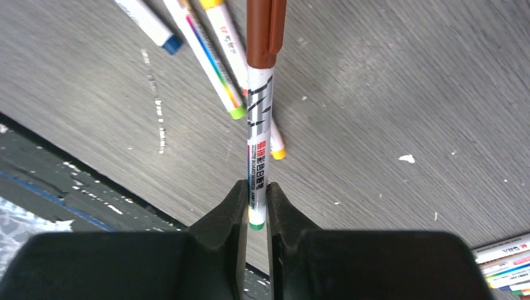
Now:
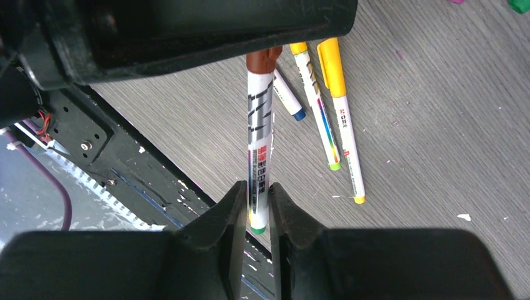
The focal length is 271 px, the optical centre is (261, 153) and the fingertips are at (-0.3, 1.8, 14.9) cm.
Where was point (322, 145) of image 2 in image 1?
[213, 87]
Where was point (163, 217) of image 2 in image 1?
[64, 210]
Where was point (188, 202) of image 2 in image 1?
[88, 188]
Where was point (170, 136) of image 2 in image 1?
[30, 105]
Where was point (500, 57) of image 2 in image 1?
out of view
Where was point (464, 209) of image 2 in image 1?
[406, 149]
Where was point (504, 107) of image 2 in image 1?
out of view
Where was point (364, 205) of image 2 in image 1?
[288, 161]
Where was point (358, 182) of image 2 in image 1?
[271, 130]
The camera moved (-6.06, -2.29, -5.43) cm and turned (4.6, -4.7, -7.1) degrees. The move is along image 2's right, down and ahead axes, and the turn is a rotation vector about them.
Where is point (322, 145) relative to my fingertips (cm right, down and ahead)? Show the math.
Match in image 1: (213, 87)
Lens distortion: small
Corrected for the turn = (213, 87) rotated by (-4.6, 4.7, 7.1) degrees = (243, 106)
Parallax in x = 243 - 322 = -79 px
Pixels from centre = 243 - 261 = -18 px
Depth = (focal length * move right - pixels from centre * move ahead) / parallax = (271 * (-6.06) - (-18) * (-5.43)) / (-79) = (-1642.26 - 97.74) / (-79) = -1740 / (-79) = 22.0 cm
Right of the camera = (x - centre x) * depth / focal length = (322 - 261) * 22.0 / 271 = 5.0 cm
Down from the camera = (y - centre y) * depth / focal length = (145 - 153) * 22.0 / 271 = -0.6 cm
Offset = (right, down, depth) - fingertips = (5.0, -0.6, 22.0) - (-0.3, 1.8, 14.9) = (5.3, -2.4, 7.1) cm
Is that point where the fingertips would close? no
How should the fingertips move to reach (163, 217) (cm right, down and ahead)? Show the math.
Match in image 1: (64, 210)
Lens distortion: small
Corrected for the turn = (64, 210) rotated by (-4.6, 4.7, 7.1) degrees = (87, 207)
Parallax in x = 87 - 163 = -76 px
Pixels from centre = 87 - 261 = -174 px
Depth = (focal length * move right - pixels from centre * move ahead) / parallax = (271 * (-6.06) - (-174) * (-5.43)) / (-76) = (-1642.26 - 944.82) / (-76) = -2587.08 / (-76) = 34.0 cm
Right of the camera = (x - centre x) * depth / focal length = (163 - 261) * 34.0 / 271 = -12.3 cm
Down from the camera = (y - centre y) * depth / focal length = (217 - 153) * 34.0 / 271 = 8.0 cm
Offset = (right, down, depth) - fingertips = (-12.3, 8.0, 34.0) - (-0.3, 1.8, 14.9) = (-12.0, 6.2, 19.1) cm
Is that point where the fingertips would close? no
